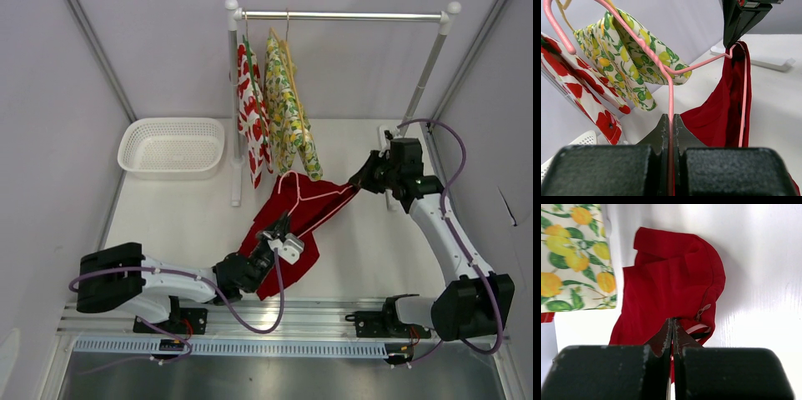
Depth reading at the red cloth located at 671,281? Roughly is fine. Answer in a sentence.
It's roughly 0.36 m from the lens.

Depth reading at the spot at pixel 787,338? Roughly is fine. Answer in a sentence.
It's roughly 0.29 m from the lens.

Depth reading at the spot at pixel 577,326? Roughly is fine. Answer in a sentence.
It's roughly 0.64 m from the lens.

